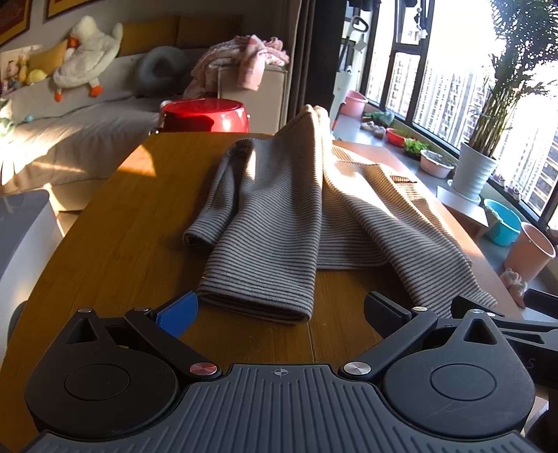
[request] I want to know how far the spot at x=387, y=132 is from the camera. Use inches. No need to be exact.
[reply] Roughly 96 in.
[request] The table at pixel x=105, y=244 is how far from the camera? Use inches. No need to be exact.
[reply] 9 in or so.
[request] Need to know the nearer one: the spot at x=334, y=98 or the striped garment at pixel x=279, y=216.
[reply] The closer one is the striped garment at pixel x=279, y=216.
[request] Tell me how far into the scene the sofa at pixel x=70, y=139 sits, measured from the camera. Use inches. No need to be exact.
[reply] It's about 30 in away.
[request] The spot at x=228, y=51 and the spot at x=455, y=81: which of them is farther from the lens?
[reply] The spot at x=455, y=81, I'd say.
[request] Depth to the spot at x=405, y=53, please. Use inches. No need to be exact.
[reply] It's roughly 94 in from the lens.
